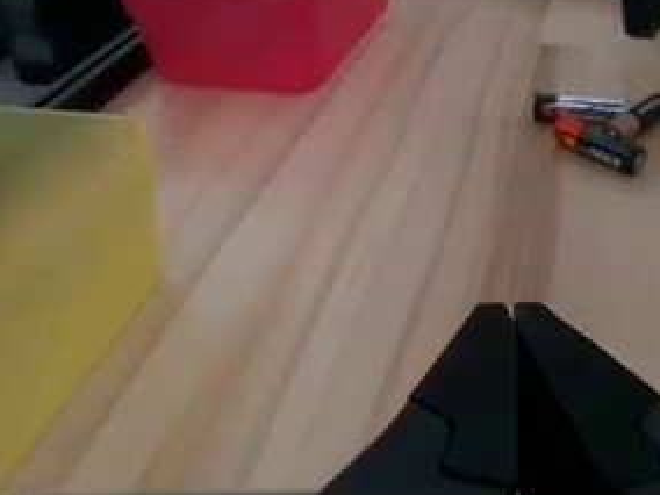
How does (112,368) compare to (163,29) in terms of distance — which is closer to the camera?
(112,368)

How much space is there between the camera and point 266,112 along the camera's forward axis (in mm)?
443

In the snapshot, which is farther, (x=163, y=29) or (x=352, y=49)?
(x=352, y=49)

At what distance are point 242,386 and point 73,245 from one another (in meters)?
0.07

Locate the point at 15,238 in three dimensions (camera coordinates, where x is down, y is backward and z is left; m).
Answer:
(-0.005, -0.359, 0.138)

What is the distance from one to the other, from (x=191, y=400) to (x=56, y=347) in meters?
0.05

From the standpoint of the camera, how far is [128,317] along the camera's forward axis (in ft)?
1.02

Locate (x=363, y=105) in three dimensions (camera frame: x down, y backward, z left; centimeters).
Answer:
(-8.3, -43.9, -2.0)

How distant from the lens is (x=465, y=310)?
0.29 metres

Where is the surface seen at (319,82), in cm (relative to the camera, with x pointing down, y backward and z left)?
(-10.1, -46.2, 0.5)

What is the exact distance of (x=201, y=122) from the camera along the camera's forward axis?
44.3 centimetres

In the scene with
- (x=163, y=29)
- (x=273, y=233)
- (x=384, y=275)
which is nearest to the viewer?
(x=384, y=275)

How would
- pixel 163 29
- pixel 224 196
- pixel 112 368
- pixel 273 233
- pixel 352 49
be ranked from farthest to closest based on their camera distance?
pixel 352 49, pixel 163 29, pixel 224 196, pixel 273 233, pixel 112 368

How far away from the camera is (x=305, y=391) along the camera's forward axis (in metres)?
0.27

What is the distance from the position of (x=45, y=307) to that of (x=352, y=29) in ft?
1.00

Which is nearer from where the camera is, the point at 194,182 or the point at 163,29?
the point at 194,182

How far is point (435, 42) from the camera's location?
0.50 meters

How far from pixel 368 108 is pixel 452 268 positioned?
0.503ft

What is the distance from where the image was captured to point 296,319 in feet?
0.99

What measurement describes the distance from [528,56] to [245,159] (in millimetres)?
200

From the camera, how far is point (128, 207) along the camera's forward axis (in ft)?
0.97

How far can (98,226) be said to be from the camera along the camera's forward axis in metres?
0.28

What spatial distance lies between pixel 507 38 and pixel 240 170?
22.0cm
